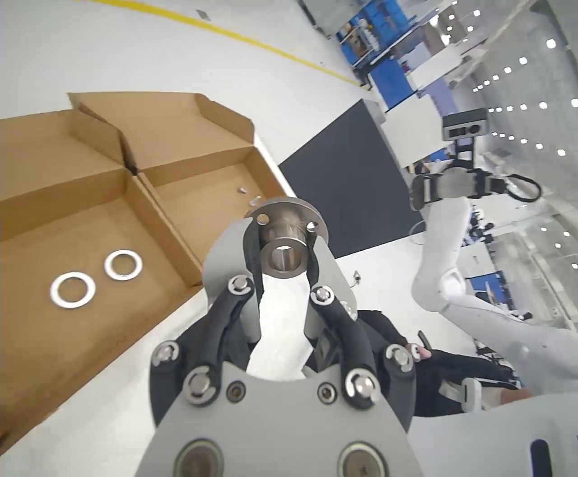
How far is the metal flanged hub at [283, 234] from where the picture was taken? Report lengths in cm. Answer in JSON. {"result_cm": 11.5}
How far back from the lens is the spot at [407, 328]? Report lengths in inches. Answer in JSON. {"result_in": 109.0}
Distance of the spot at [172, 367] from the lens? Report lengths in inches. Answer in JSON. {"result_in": 2.7}
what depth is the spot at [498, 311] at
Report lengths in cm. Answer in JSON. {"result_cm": 45.9}
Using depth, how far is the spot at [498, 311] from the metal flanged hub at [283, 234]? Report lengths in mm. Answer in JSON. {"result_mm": 623}
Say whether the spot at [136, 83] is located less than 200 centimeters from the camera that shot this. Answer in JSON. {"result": true}
